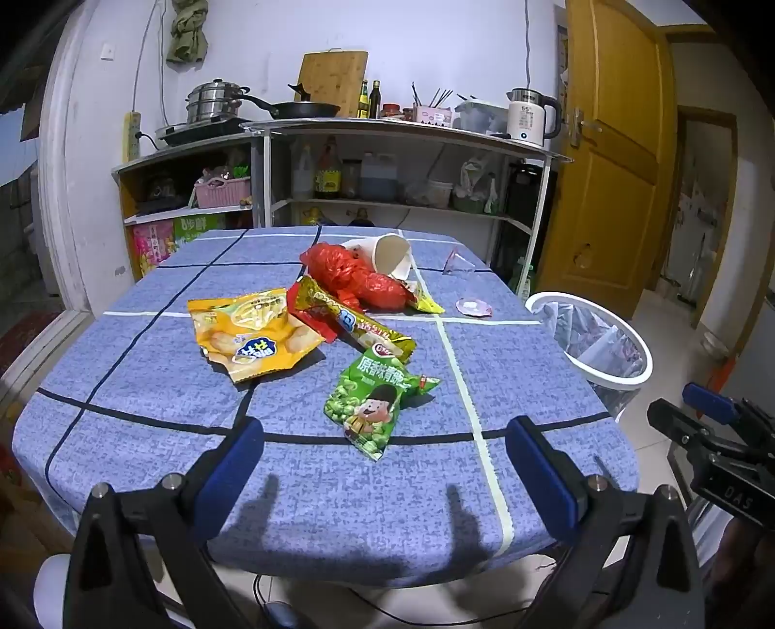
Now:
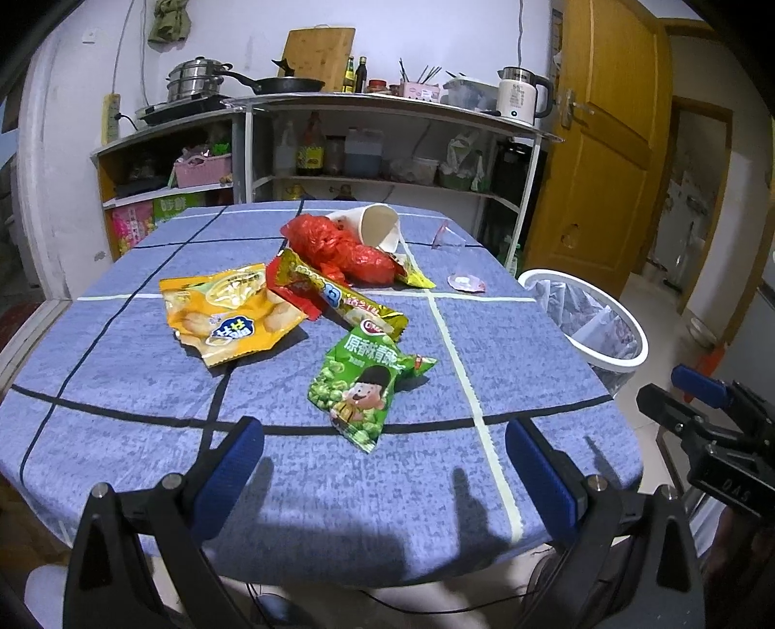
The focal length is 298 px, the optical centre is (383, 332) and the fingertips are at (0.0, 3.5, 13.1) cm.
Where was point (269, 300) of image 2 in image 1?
[289, 323]
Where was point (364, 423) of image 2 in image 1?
[372, 435]
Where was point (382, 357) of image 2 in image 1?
[390, 377]
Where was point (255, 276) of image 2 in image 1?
[277, 300]
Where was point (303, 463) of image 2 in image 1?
[318, 468]
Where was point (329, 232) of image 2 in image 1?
[345, 260]
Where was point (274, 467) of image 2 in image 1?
[292, 471]
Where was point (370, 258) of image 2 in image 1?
[383, 285]
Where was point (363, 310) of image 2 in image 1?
[375, 334]
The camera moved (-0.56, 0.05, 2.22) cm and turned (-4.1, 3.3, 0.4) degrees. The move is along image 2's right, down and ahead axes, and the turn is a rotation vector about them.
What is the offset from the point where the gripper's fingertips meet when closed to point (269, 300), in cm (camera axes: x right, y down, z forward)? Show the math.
Same point in image 1: (289, 323)
Lens distortion: small
With the camera's turn undone = (289, 323) rotated by (4.1, -3.3, -0.4) degrees = (269, 302)
Shift in y = 302 - 300 = 2 px, too small to triangulate
Depth: about 22.9 cm
Right of the camera: about -9.3 cm
Down from the camera: about -2.6 cm
Offset = (right, down, depth) - fingertips = (-9.3, -2.6, 22.9) - (0.0, 3.5, 13.1) = (-9.3, -6.1, 9.8) cm
Between the fingers? no
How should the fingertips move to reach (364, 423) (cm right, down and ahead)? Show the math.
Same point in image 1: (372, 435)
Lens distortion: too large to triangulate
Depth: about 15.7 cm
Right of the camera: about -1.1 cm
Down from the camera: about 5.0 cm
Offset = (right, down, depth) - fingertips = (-1.1, 5.0, 15.7) - (0.0, 3.5, 13.1) = (-1.1, 1.5, 2.6) cm
Between the fingers? no
